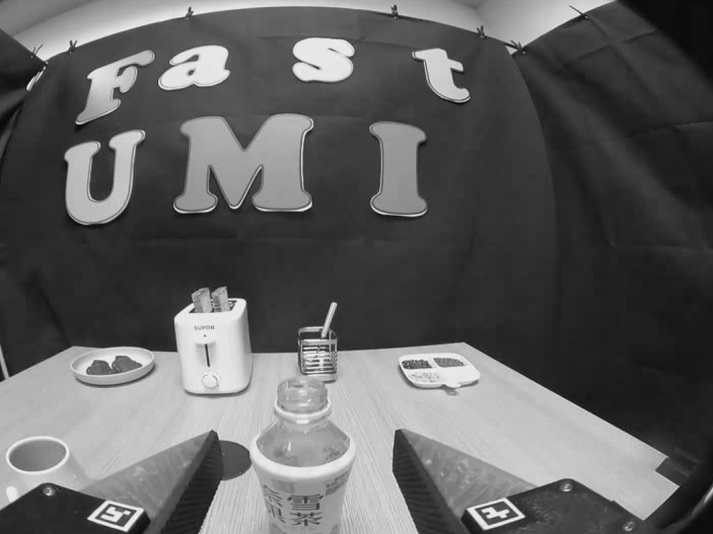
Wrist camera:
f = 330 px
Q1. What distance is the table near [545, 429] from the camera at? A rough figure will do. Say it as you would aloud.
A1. Three hundred ninety millimetres

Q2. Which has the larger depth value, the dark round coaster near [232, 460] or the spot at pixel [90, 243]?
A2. The spot at pixel [90, 243]

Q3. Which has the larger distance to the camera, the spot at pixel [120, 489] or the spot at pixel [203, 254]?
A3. The spot at pixel [203, 254]

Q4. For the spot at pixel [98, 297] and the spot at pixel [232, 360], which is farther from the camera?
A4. The spot at pixel [98, 297]

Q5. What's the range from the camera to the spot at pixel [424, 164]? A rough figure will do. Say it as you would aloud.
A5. Eight hundred eighty-one millimetres

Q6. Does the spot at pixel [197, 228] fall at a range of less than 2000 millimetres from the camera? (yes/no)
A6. Yes

